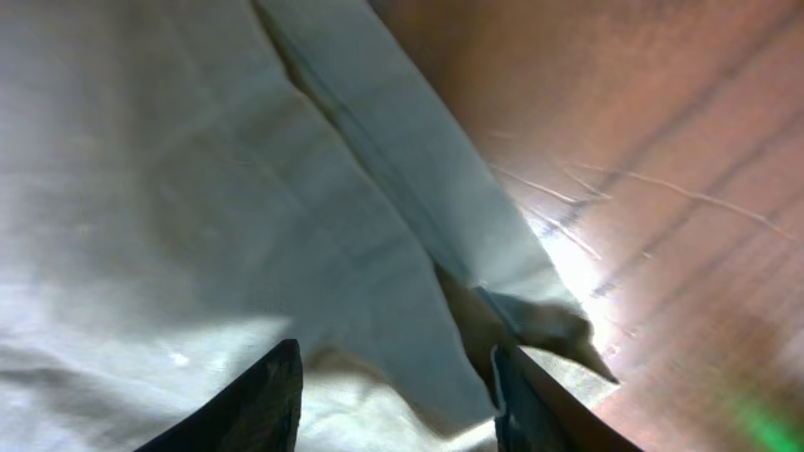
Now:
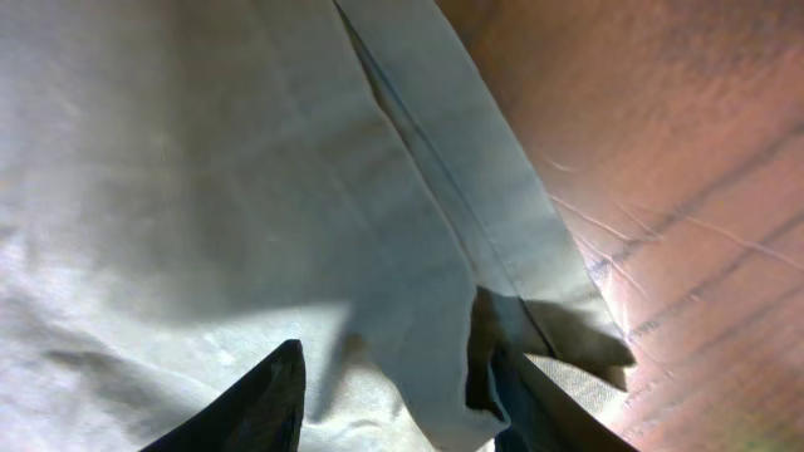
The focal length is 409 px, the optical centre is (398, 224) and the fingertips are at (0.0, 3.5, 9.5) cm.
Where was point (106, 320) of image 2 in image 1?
[54, 334]
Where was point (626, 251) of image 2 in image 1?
[573, 214]
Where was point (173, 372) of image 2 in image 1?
[132, 380]
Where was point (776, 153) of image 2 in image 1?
[712, 99]
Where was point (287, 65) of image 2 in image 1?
[198, 55]
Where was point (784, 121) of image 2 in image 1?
[715, 65]
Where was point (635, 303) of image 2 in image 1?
[587, 266]
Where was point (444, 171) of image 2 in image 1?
[376, 148]
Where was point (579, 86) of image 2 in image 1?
[505, 46]
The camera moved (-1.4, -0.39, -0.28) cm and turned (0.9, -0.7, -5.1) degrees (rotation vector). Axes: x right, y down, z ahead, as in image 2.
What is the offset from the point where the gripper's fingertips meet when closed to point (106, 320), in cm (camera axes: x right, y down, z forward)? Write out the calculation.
Match in image 1: (54, 334)
Lens distortion: small
Corrected for the turn = (54, 334) rotated by (-0.9, 0.7, 5.1) degrees = (53, 309)
Shift in x = 53 - 106 = -53 px
Pixels from centre = 53 - 398 = -345 px
Depth = (focal length × move right - pixels from centre × move ahead) / shift = (409 × (-1.4) - (-345) × (-0.28)) / (-53) = (-572.6 - 96.6) / (-53) = -669.2 / (-53) = 12.6 cm
Right of the camera = (x - centre x) × depth / focal length = (106 - 398) × 12.6 / 409 = -9.0 cm
Down from the camera = (y - centre y) × depth / focal length = (320 - 224) × 12.6 / 409 = 3.0 cm
From the fingertips = (right, down, depth) - fingertips = (-9.0, 3.0, 12.6) - (0.0, 3.5, 9.5) = (-9.0, -0.5, 3.1) cm
Between the fingers? no
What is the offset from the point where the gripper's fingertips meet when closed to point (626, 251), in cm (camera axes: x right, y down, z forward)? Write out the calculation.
Match in image 1: (573, 214)
Lens distortion: small
Corrected for the turn = (573, 214) rotated by (-0.9, 0.7, 5.1) degrees = (579, 236)
Shift in x = 579 - 626 = -47 px
Pixels from centre = 579 - 398 = 181 px
Depth = (focal length × move right - pixels from centre × move ahead) / shift = (409 × (-1.4) - 181 × (-0.28)) / (-47) = (-572.6 - (-50.68)) / (-47) = -521.92 / (-47) = 11.1 cm
Right of the camera = (x - centre x) × depth / focal length = (626 - 398) × 11.1 / 409 = 6.2 cm
Down from the camera = (y - centre y) × depth / focal length = (251 - 224) × 11.1 / 409 = 0.7 cm
From the fingertips = (right, down, depth) - fingertips = (6.2, 0.7, 11.1) - (0.0, 3.5, 9.5) = (6.2, -2.8, 1.6) cm
Between the fingers? no
